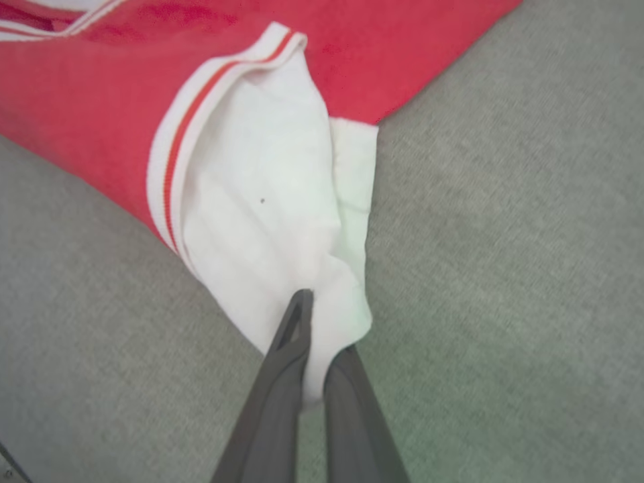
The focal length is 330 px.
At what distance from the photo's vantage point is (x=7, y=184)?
163 mm

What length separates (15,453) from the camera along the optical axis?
13.6 centimetres

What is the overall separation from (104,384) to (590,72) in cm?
28.2

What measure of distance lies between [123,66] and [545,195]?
0.656 ft

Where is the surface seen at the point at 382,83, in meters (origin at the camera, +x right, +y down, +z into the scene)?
(0.028, -0.074, 0.157)

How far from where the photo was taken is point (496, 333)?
5.47 inches

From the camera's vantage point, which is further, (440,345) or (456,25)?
(456,25)

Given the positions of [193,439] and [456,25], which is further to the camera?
[456,25]

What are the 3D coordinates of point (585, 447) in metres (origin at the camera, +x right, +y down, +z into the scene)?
(0.103, 0.081, 0.130)

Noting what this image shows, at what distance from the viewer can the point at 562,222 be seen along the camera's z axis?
0.494ft

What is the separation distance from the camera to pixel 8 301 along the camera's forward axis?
151mm

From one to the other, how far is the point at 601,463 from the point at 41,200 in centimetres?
27.3

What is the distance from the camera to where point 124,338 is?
0.14 m

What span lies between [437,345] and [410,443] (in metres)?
0.04

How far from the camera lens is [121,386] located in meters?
0.14

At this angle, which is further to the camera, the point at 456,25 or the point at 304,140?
the point at 456,25

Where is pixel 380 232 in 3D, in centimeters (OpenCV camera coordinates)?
(2.6, -0.4, 14.8)

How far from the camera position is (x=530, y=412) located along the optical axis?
0.13 meters

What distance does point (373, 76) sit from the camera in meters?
0.16

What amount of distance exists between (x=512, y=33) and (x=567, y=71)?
0.114ft

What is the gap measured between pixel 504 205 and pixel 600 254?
4.6cm
